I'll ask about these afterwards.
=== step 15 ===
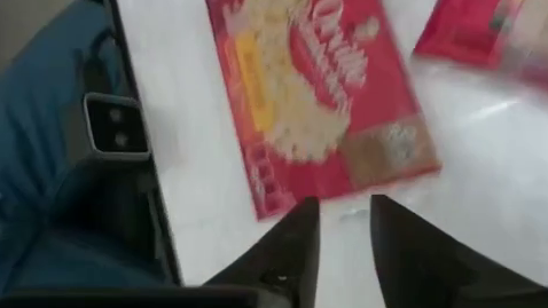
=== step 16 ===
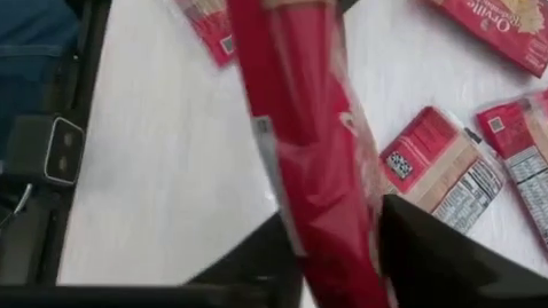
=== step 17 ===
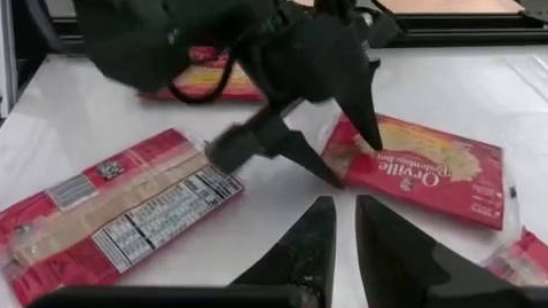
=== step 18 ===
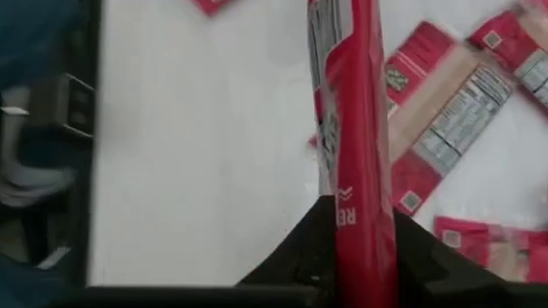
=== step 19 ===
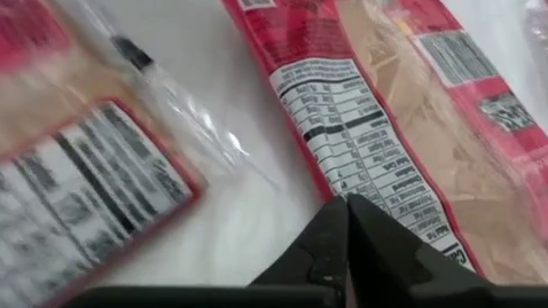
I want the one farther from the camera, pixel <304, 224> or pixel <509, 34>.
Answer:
pixel <509, 34>
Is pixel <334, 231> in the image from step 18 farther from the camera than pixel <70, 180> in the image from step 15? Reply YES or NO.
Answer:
NO.
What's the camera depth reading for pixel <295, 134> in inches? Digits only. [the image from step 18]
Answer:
12.6
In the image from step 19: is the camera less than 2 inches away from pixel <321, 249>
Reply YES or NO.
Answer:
NO.
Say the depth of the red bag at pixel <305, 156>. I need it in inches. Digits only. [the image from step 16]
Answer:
2.5
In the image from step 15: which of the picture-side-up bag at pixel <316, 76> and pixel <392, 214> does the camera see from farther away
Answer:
picture-side-up bag at pixel <316, 76>
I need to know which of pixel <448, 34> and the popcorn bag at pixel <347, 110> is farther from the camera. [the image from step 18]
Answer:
pixel <448, 34>
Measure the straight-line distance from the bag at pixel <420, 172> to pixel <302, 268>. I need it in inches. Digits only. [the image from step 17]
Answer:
10.9
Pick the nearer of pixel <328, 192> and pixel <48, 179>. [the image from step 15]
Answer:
pixel <328, 192>
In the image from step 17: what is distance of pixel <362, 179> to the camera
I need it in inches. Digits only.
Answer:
12.1
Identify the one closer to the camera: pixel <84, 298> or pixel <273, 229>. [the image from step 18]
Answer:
pixel <84, 298>
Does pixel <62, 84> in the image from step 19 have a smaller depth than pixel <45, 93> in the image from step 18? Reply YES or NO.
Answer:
YES.
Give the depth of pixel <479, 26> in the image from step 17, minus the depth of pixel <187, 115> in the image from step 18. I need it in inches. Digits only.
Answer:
8.4
